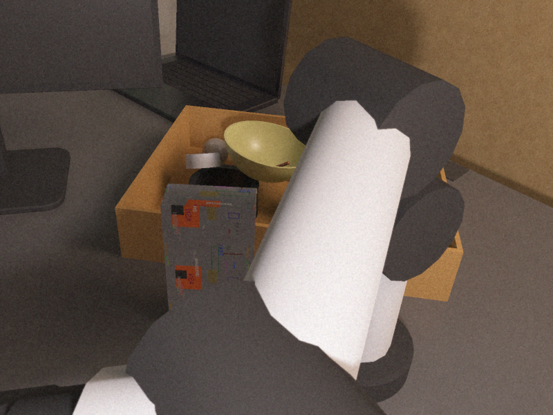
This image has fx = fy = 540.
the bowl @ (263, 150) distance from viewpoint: 79.4 cm
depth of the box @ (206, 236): 51.0 cm
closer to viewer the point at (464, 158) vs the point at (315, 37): the point at (464, 158)
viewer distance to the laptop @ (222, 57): 114.9 cm
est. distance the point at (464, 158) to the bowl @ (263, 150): 53.8 cm
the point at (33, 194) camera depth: 75.5 cm
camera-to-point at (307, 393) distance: 19.4 cm
